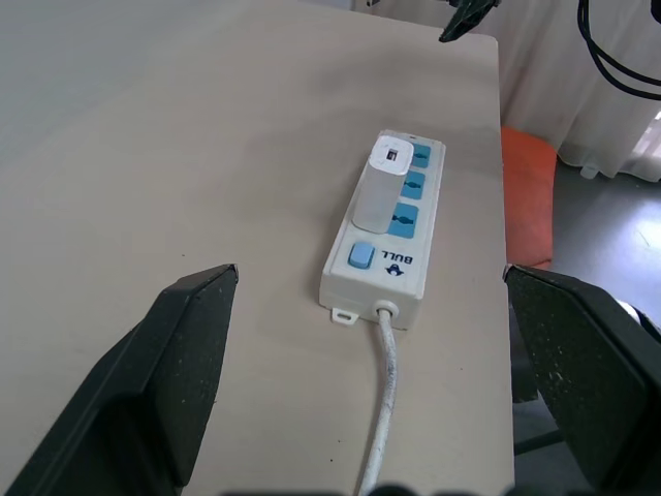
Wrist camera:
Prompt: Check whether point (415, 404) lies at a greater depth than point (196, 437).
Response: Yep.

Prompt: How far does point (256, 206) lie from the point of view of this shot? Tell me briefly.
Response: About 11.5 inches.

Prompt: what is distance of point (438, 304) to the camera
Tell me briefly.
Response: Looks like 9.9 inches.

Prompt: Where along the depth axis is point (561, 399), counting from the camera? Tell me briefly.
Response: About 3.0 inches.

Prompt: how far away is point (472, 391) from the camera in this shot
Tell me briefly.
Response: 8.5 inches from the camera.

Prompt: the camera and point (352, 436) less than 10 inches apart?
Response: Yep.

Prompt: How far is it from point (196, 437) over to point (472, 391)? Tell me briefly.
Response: It's about 7.0 inches.

